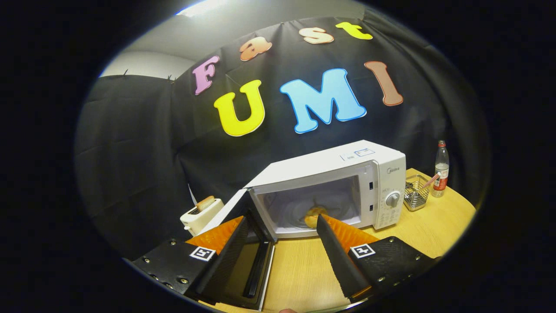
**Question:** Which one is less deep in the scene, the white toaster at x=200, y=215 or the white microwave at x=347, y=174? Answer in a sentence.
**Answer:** Between the white microwave at x=347, y=174 and the white toaster at x=200, y=215, the nearer to the camera turns out to be the white microwave.

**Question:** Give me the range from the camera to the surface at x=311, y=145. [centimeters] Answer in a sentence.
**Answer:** The surface at x=311, y=145 has a depth from the camera of 64.6 cm.

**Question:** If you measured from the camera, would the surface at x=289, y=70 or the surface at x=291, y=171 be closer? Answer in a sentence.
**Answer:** Between the surface at x=289, y=70 and the surface at x=291, y=171, the one more in the foreground is the surface at x=291, y=171.

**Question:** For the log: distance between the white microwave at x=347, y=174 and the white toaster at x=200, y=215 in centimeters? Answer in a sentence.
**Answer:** The estimated distance from the white toaster at x=200, y=215 to the white microwave at x=347, y=174 is 49.1 cm.

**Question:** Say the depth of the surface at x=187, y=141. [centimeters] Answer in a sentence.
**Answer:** In this image, the depth of the surface at x=187, y=141 is roughly 78.0 cm.

